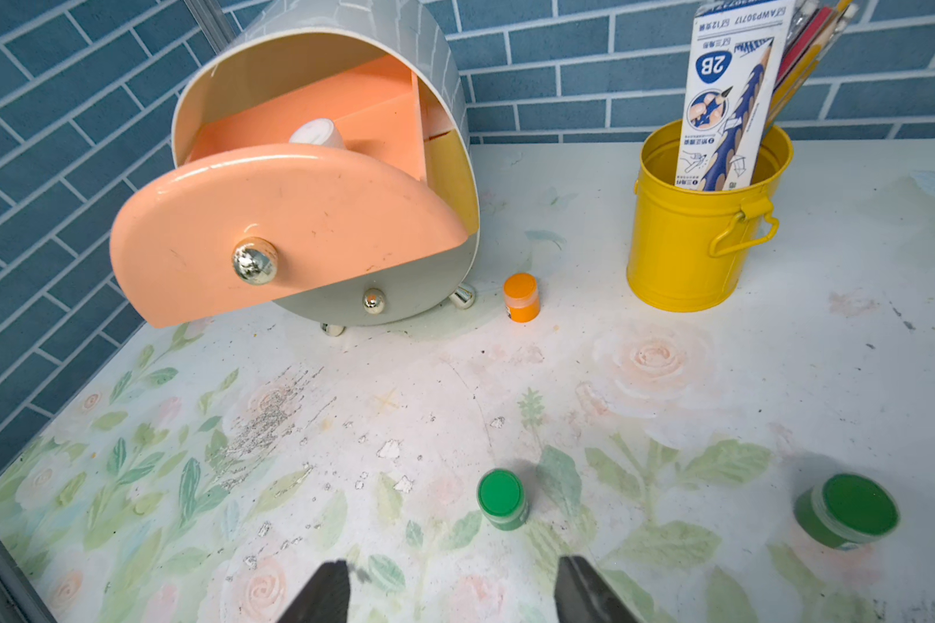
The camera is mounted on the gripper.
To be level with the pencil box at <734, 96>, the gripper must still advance 23 cm.
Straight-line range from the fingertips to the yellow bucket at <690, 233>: 30 cm.
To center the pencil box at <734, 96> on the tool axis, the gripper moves 19 cm right and 11 cm up.
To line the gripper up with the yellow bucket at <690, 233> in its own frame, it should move 18 cm right and 3 cm up.
